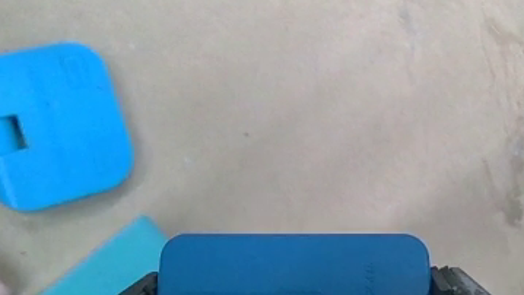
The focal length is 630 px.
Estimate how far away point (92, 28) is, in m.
0.282
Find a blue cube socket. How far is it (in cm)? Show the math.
Position in the image: (51, 139)
Edge pixels: (25, 51), (69, 200)
Size in the image = √((69 − 25)² + (200 − 51)²) = 155 px
True size ≈ 6.3 cm
Distance = focal length × true size ÷ size in the image = 630 × 6.3 ÷ 155 = 25.6 cm
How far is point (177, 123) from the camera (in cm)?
29.3
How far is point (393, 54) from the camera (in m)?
0.348
